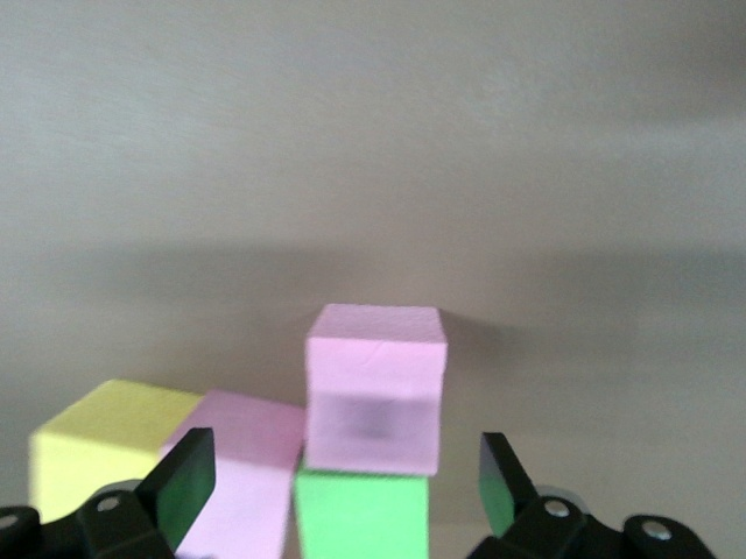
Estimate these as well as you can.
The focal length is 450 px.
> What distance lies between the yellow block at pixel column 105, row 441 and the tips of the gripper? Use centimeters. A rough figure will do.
12 cm
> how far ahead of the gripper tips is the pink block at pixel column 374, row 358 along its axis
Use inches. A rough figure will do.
1 in
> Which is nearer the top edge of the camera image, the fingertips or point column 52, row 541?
the fingertips
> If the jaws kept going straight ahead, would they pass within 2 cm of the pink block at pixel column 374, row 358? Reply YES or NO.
NO
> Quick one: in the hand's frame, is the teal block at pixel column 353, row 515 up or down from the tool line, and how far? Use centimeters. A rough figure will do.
5 cm down
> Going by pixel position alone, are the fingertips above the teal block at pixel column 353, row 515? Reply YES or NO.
YES
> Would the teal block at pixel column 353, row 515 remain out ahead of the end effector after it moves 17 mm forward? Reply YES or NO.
YES
